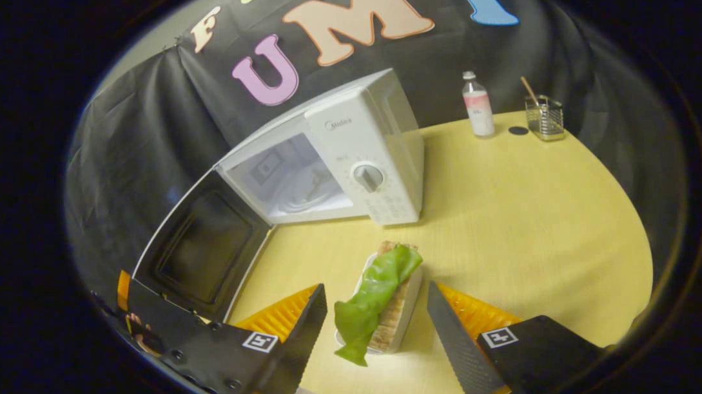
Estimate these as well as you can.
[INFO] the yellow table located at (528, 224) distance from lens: 20.9 cm
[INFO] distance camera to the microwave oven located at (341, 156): 27.0 cm
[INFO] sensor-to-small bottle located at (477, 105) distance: 35.2 cm
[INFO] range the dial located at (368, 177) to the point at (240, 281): 44.3 cm
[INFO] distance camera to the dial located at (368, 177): 27.7 cm
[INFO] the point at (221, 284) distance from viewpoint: 39.2 cm
